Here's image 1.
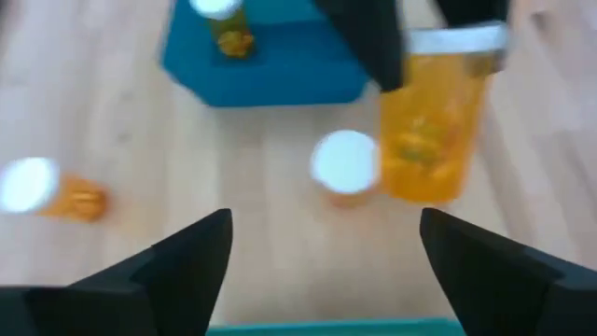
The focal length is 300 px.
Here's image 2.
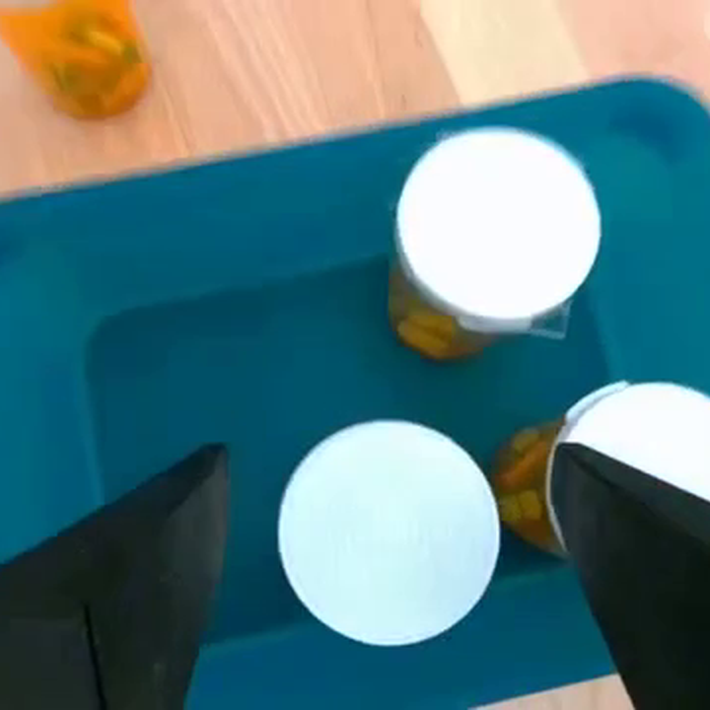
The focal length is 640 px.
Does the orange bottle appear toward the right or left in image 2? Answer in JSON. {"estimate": "left"}
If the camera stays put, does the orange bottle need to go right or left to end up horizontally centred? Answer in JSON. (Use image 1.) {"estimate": "left"}
